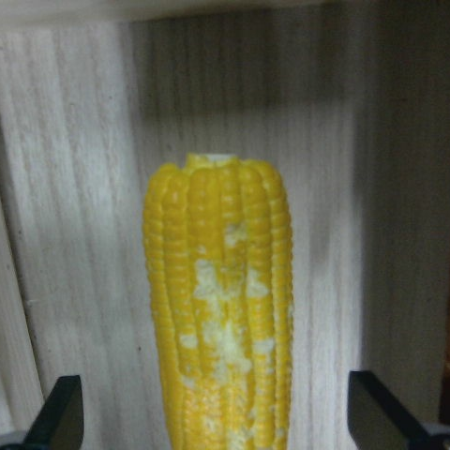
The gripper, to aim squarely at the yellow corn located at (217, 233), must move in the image up.
